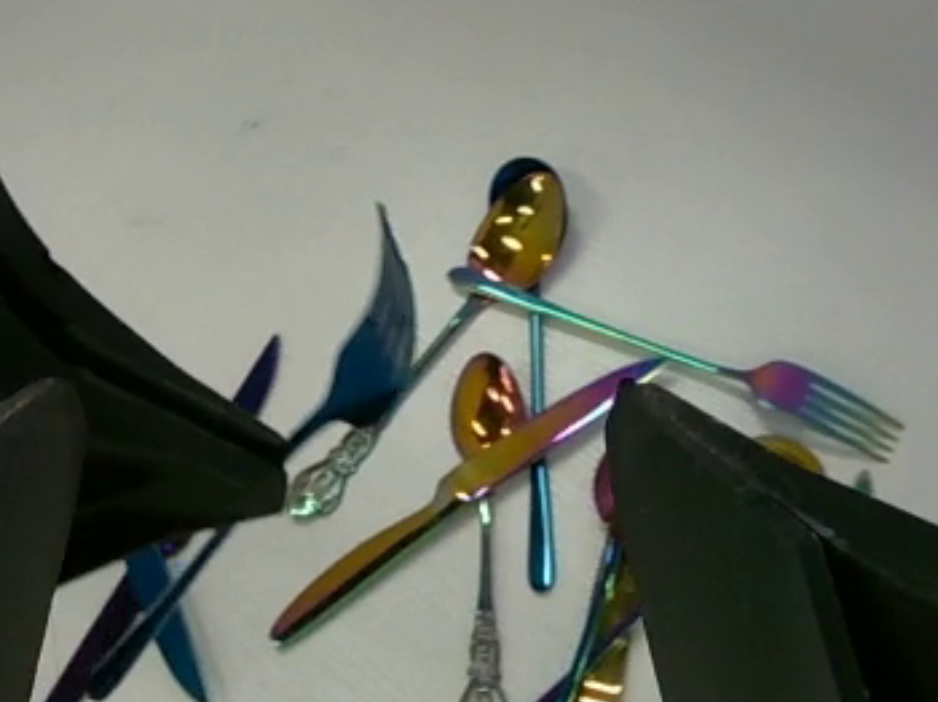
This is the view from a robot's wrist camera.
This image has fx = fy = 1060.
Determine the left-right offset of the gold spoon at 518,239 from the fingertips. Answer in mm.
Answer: right 84
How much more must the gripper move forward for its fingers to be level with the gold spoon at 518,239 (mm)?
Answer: 256
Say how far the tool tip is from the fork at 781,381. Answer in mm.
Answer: 350
